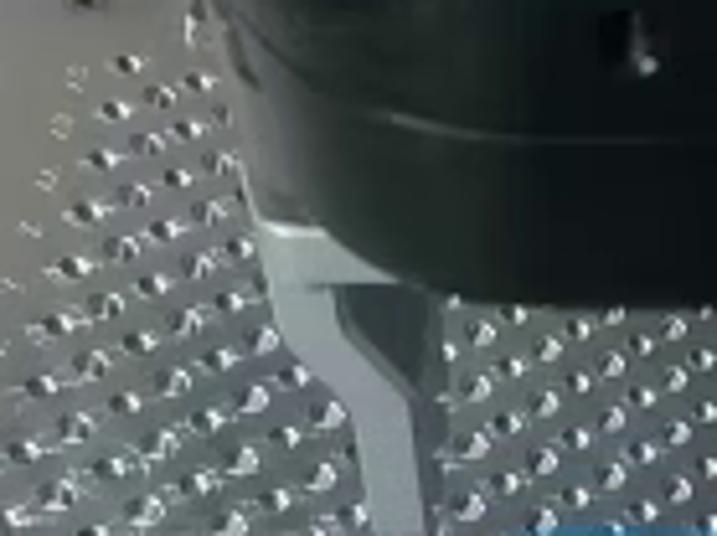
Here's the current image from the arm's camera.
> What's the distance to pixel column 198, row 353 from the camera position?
Approximately 42.3 cm.
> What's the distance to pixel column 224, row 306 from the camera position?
43.9 cm.
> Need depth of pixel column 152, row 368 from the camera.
Approximately 41.7 cm.
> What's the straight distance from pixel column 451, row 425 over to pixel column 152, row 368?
My estimate is 8.0 cm.
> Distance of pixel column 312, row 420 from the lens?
41.9 cm or so.
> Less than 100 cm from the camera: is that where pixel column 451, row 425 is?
Yes.
